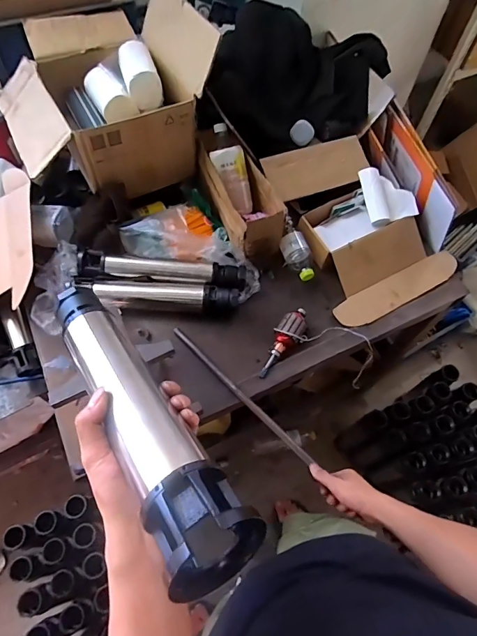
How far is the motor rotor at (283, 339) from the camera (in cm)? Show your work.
Endpoints: (305, 316), (259, 375)
Physical size ≈ 16.1 cm
Size in pixels = √((305 - 259)² + (375 - 316)²) = 75 px
Focal length ≈ 400 px
Distance = focal length · physical size / size in pixels = 400 · 16.1 / 75 = 85.9 cm
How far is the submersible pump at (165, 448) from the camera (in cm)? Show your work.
Endpoints: (84, 287), (210, 595)
Physical size ≈ 31.7 cm
Size in pixels = √((210 - 84)² + (595 - 287)²) = 333 px
Distance = focal length · physical size / size in pixels = 400 · 31.7 / 333 = 38.1 cm
